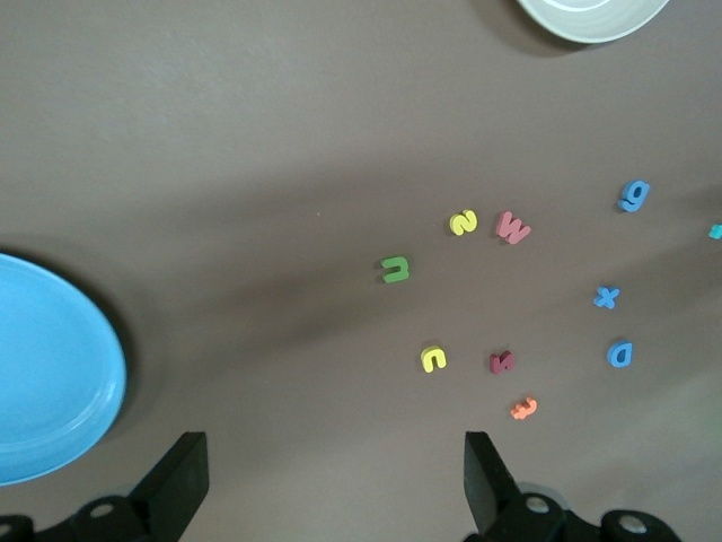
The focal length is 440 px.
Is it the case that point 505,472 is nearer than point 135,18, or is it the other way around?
point 505,472

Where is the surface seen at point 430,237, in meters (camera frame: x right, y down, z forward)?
(0.062, -0.036, 0.413)

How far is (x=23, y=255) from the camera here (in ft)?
1.071

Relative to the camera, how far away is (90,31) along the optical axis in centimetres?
29.8

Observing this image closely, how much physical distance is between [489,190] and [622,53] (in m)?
0.179

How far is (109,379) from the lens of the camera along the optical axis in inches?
13.98

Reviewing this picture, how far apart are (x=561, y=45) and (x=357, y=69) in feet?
0.630

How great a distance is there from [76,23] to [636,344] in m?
0.633

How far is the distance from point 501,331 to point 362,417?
17.3 cm

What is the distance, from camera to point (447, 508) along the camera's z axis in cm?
52.7

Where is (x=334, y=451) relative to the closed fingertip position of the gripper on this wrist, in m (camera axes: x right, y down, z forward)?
(-0.021, 0.121, 0.292)

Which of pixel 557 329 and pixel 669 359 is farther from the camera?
pixel 669 359

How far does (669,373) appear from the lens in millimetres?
561

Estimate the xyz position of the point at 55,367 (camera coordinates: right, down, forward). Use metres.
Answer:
(-0.250, 0.074, 0.350)

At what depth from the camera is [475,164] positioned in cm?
40.3

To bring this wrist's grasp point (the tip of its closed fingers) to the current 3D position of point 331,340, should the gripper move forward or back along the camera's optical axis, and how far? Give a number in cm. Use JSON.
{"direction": "forward", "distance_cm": 25.3}

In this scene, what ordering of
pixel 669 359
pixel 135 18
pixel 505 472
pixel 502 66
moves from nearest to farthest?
pixel 505 472
pixel 135 18
pixel 502 66
pixel 669 359

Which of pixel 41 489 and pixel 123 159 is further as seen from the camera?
pixel 41 489

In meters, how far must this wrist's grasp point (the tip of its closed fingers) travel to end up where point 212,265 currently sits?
0.244

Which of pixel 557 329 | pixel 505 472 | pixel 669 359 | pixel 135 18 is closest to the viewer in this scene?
pixel 505 472

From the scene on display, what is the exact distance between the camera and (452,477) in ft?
1.687

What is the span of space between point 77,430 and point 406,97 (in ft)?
1.290

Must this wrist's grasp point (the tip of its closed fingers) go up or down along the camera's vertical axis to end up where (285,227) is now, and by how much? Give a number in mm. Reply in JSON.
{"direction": "up", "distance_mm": 104}

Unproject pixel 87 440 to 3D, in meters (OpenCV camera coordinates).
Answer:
(-0.230, 0.137, 0.359)

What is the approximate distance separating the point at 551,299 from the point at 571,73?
0.739 feet

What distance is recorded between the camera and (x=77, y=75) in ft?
0.993

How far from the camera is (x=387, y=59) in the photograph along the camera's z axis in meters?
0.355
